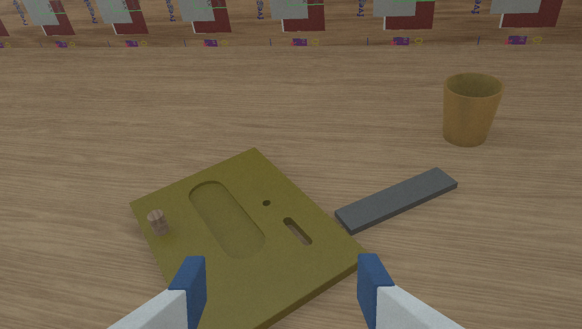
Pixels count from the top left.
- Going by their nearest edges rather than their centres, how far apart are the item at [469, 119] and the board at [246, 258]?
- approx. 7.2 inches
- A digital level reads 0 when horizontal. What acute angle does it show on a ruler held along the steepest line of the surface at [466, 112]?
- approx. 84 deg
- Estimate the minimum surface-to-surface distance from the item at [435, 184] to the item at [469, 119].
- approx. 2.2 inches
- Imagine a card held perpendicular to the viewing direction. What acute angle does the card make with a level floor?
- approx. 52 deg
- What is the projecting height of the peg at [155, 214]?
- approx. 0.8 inches
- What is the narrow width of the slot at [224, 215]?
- approx. 1.5 inches
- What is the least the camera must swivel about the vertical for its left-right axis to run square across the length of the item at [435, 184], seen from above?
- approx. 69 deg
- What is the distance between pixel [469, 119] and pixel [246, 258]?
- approx. 10.8 inches
